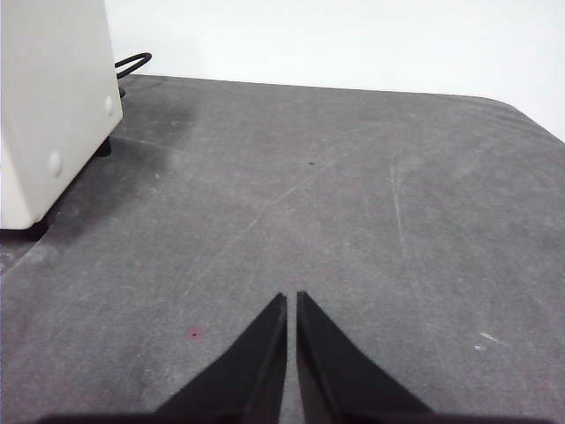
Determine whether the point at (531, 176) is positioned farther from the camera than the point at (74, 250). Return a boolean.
true
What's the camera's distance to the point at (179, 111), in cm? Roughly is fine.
54 centimeters
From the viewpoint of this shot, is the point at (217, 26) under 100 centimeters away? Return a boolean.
true
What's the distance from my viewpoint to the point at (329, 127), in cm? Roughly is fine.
54 centimeters
